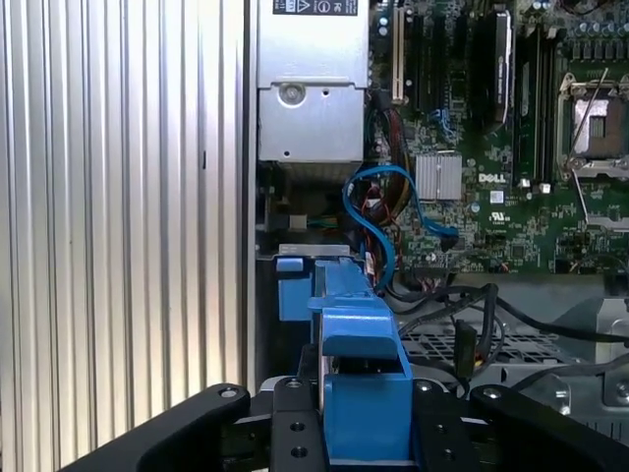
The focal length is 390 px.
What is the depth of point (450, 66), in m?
0.370
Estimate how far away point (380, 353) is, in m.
0.102
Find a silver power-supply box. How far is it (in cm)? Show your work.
Position in the image: (313, 41)
Opposite edges: (258, 91), (364, 91)
Apparent size = 364 − 258 = 106 px
Physical size ≈ 6.2 cm
Distance from the camera = focal length × physical size ÷ apparent size = 390 × 6.2 ÷ 106 = 22.8 cm
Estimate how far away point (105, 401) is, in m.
0.399
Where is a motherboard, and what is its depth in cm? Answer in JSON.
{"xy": [509, 93], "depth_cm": 30.4}
